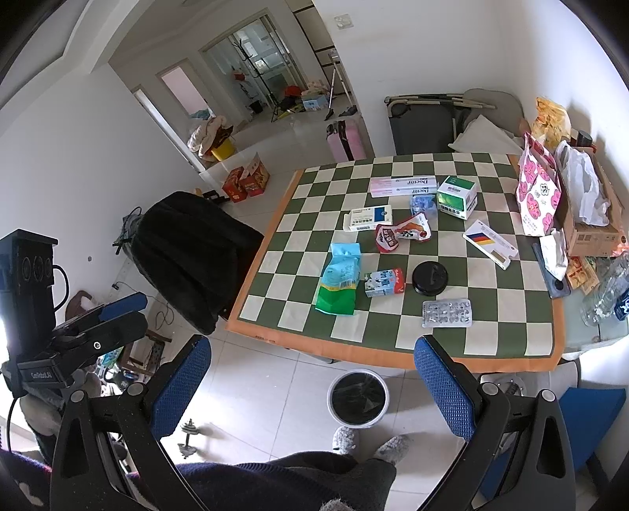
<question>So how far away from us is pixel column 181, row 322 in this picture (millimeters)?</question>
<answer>1864 mm.</answer>
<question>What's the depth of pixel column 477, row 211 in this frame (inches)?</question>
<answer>21.6 in.</answer>
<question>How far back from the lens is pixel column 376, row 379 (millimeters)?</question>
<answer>887 mm.</answer>
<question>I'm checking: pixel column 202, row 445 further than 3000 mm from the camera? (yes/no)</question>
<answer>No.</answer>
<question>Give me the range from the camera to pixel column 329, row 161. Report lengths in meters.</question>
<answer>2.224 m.</answer>
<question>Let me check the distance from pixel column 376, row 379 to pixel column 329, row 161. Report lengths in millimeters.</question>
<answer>2008 mm.</answer>
